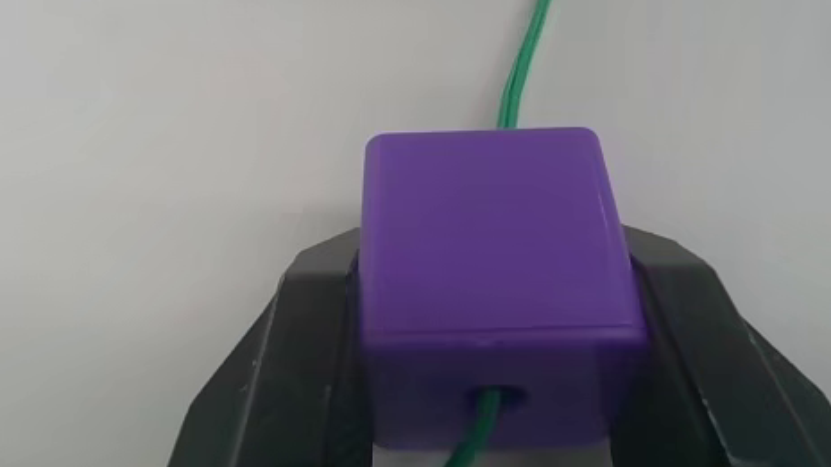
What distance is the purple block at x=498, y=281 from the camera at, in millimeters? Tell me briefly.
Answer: The purple block at x=498, y=281 is at a depth of 72 mm.
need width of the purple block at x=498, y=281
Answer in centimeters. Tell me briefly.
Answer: The width across the purple block at x=498, y=281 works out to 2.8 cm.
